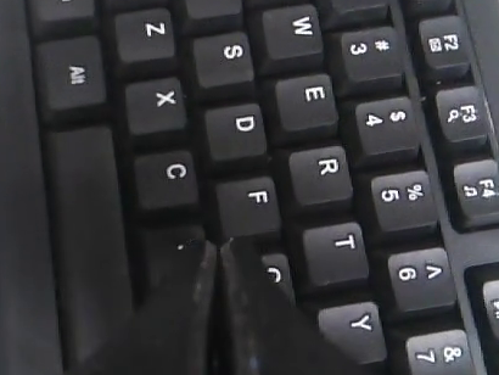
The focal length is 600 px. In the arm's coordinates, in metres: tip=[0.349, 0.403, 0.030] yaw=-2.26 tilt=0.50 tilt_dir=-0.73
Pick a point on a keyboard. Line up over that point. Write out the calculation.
Keyboard: at (272, 61)
Spot straight below the gripper: (211, 304)
Error right in the image ≈ 0.014 m
Error up in the image ≈ 0.060 m
Image right, in the arm's axes = (cos(yaw), sin(yaw)) = (cos(-2.26), sin(-2.26)) = (-0.636, -0.772)
Image up, in the arm's axes = (-sin(yaw), cos(yaw)) = (0.772, -0.636)
Move = error right × image right + error up × image up = 0.014 × (-0.636, -0.772) + 0.060 × (0.772, -0.636) = (0.037, -0.049) m
New position = tip + move = (0.349, 0.403) + (0.037, -0.049) = (0.386, 0.354) m
Distance to move = √(0.037² + (-0.049)²) = 0.061 m
Already lined up (within 0.02 m)? 0.061 ≥ 0.02, so no
